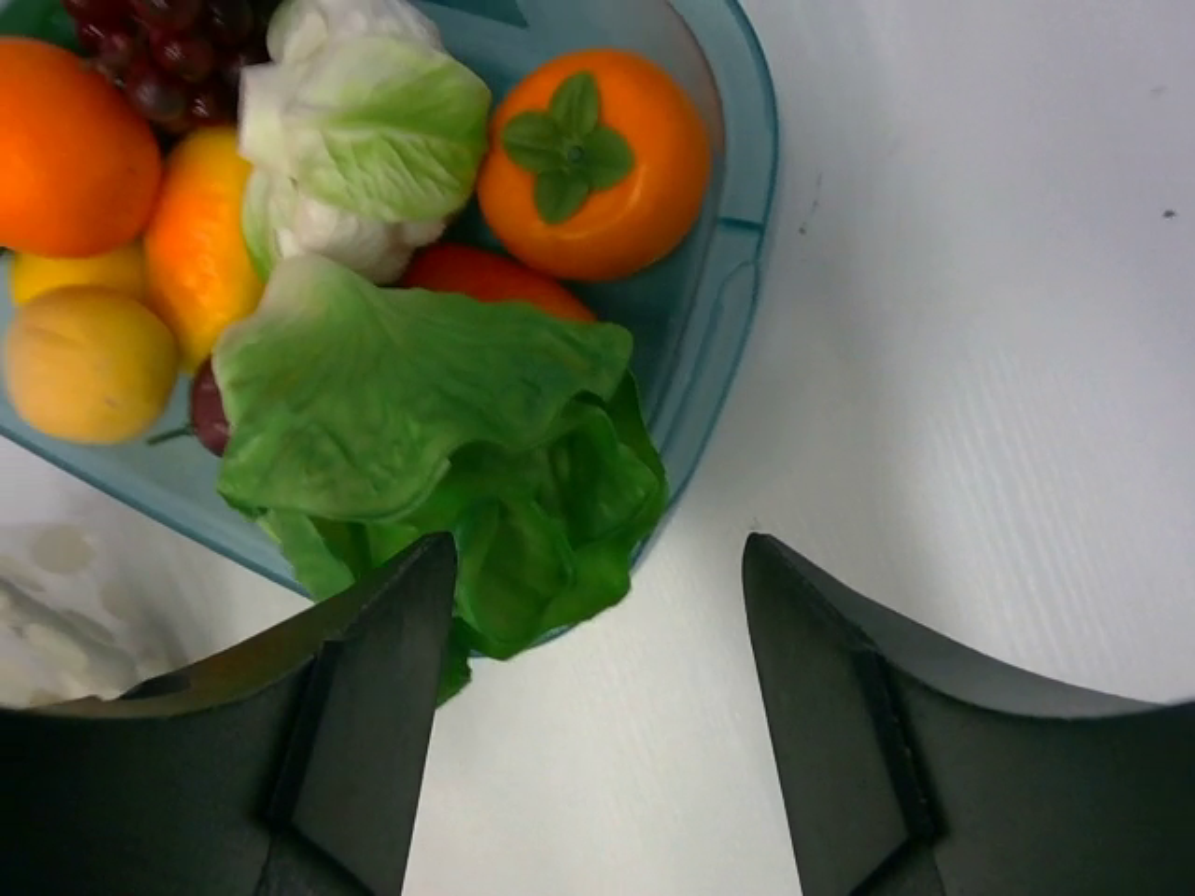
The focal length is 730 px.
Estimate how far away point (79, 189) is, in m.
0.267
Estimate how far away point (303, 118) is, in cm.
24.3
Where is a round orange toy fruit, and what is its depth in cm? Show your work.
Location: (594, 167)
Edge pixels: (571, 279), (622, 53)
Apparent size = √((622 − 571)² + (279 − 53)²) = 232 px
Physical size ≈ 7.8 cm
Depth = focal length × physical size / apparent size = 730 × 7.8 / 232 = 24.5 cm
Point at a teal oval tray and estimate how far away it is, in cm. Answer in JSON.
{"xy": [745, 131], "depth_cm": 21.5}
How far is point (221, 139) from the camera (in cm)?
30.1
